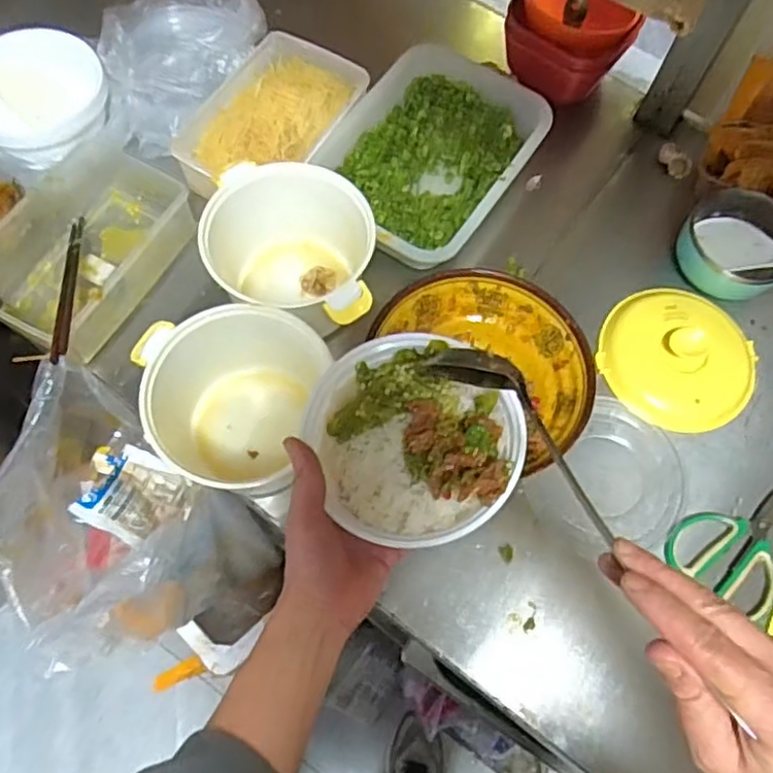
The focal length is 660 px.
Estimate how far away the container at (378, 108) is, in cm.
79.9
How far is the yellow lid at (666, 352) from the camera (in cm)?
73.2
